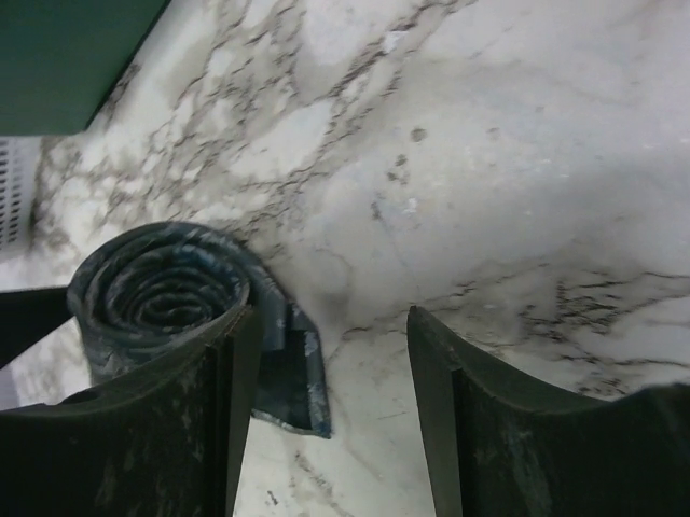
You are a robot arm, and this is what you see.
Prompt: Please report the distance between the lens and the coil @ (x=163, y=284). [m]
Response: approximately 0.216m

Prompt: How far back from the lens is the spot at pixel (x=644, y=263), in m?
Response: approximately 0.122m

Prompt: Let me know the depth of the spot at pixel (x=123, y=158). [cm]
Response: approximately 30.3cm

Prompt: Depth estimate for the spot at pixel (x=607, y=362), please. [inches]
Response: approximately 5.2in

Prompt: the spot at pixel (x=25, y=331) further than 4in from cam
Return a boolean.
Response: true

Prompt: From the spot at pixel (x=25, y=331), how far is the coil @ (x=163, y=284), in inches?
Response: approximately 2.4in

